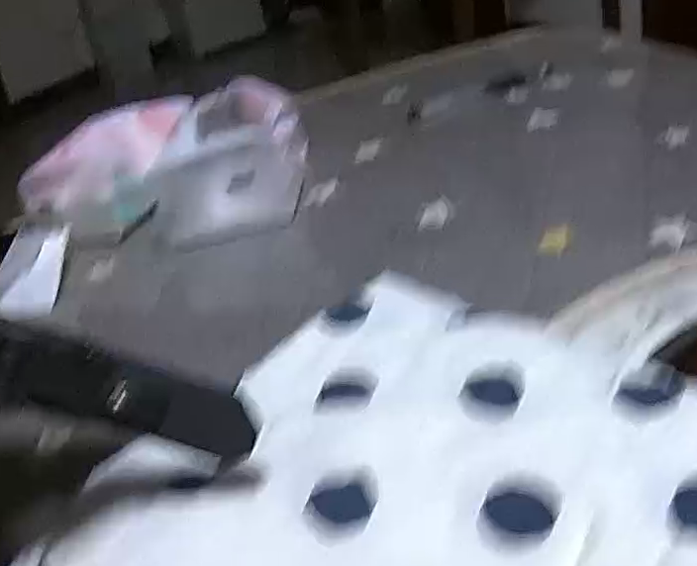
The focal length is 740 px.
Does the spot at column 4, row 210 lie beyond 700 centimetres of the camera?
Nope

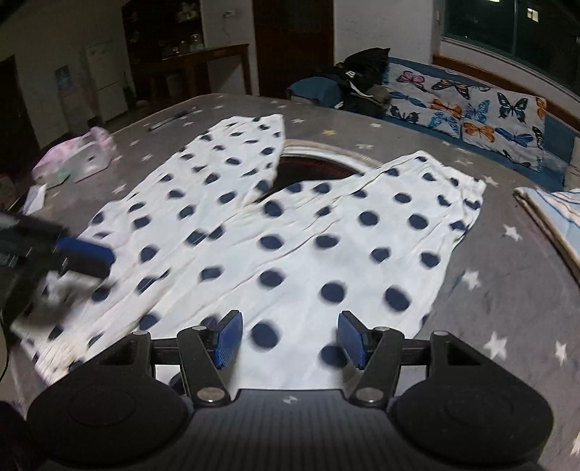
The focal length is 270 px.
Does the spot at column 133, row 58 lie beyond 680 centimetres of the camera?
Nope

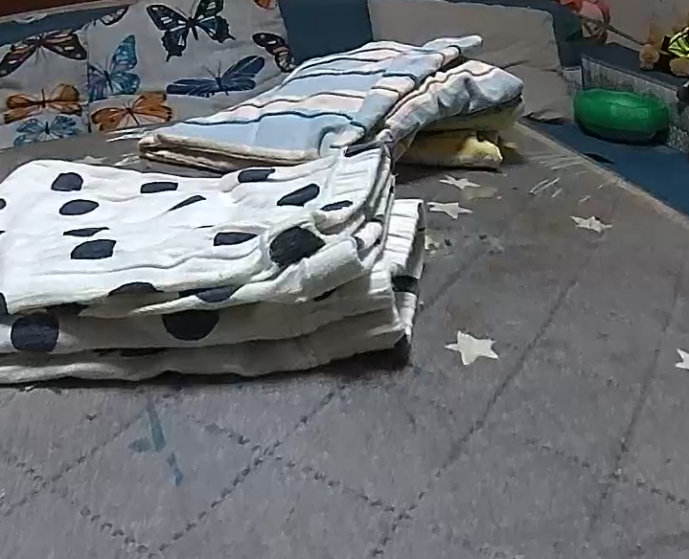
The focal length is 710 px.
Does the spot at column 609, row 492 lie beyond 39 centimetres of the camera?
Nope

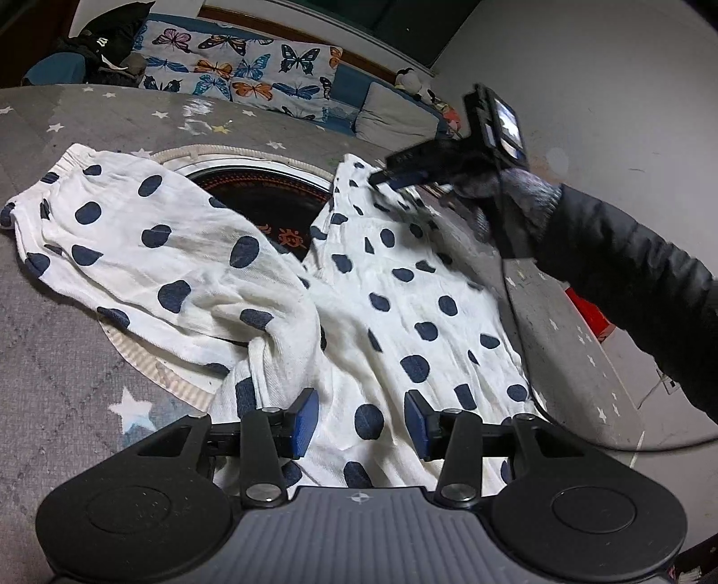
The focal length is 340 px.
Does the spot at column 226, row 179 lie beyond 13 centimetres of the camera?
Yep

